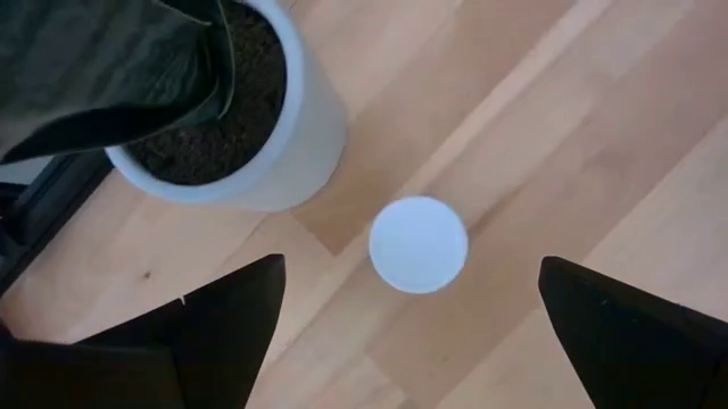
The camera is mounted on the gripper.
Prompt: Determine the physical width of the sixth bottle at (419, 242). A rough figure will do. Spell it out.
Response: Thirty-six millimetres.

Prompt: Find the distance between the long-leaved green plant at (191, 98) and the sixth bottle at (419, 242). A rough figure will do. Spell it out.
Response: Ninety-two millimetres.

